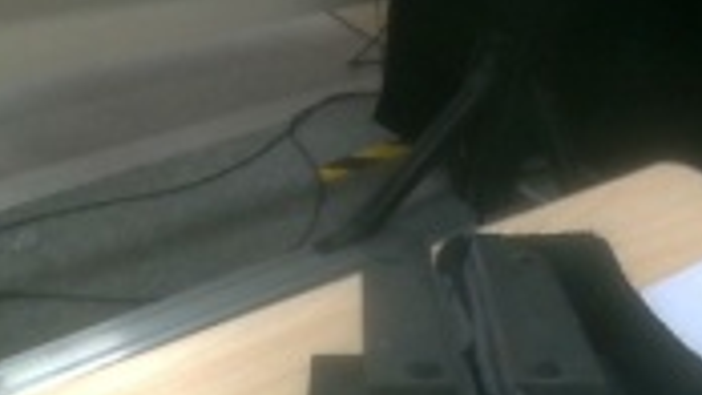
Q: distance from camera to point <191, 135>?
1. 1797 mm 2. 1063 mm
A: 1.
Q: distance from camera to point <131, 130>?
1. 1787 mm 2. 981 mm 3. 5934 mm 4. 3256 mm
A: 1.
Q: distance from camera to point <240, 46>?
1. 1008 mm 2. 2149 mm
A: 2.
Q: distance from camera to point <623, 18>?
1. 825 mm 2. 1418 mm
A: 2.
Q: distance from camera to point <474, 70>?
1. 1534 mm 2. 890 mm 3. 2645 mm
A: 1.
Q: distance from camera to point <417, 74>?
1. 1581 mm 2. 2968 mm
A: 1.
